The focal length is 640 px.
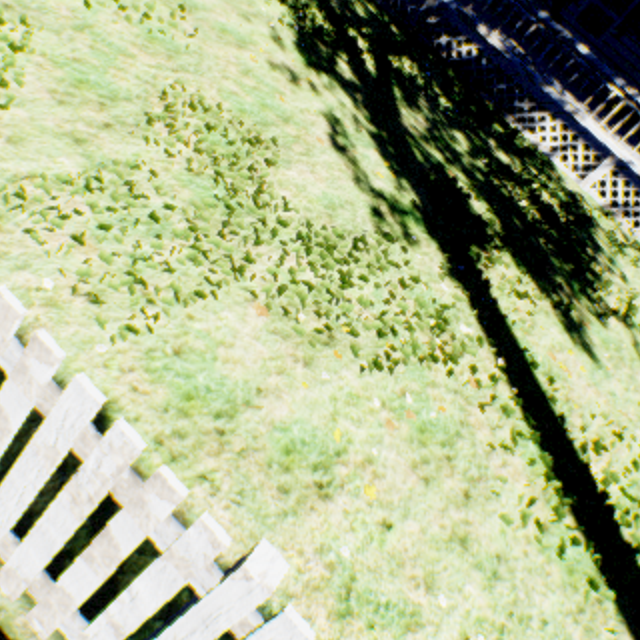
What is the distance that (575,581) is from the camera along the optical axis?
5.07 meters

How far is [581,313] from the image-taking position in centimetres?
850

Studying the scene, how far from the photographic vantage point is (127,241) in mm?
4476

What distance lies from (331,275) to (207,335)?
1.58m

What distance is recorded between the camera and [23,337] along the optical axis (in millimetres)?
3606

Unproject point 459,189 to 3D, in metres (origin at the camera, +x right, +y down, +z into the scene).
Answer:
(1.98, -1.89, 8.81)

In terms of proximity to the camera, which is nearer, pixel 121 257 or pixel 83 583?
pixel 83 583

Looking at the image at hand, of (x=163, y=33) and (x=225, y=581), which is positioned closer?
(x=225, y=581)

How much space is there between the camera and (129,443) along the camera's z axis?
6.92 feet

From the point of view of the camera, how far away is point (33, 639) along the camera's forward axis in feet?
9.12

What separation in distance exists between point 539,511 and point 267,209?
3355 millimetres

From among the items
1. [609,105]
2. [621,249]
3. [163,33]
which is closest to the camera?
[163,33]

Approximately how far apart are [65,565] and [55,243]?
1932 millimetres

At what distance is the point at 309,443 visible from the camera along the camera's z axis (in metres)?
4.35

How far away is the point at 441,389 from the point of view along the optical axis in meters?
5.57

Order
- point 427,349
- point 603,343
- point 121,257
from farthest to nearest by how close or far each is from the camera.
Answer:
1. point 603,343
2. point 427,349
3. point 121,257

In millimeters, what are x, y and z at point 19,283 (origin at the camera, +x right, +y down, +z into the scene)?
(-1730, -246, 3784)

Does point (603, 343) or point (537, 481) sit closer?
point (537, 481)

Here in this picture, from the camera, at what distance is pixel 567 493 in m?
5.60

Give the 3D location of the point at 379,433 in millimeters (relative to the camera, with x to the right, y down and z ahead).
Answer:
(435, 766, 4794)

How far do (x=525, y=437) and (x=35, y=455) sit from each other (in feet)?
14.5

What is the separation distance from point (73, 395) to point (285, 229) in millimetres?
3723

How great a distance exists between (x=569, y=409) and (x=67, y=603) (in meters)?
5.33
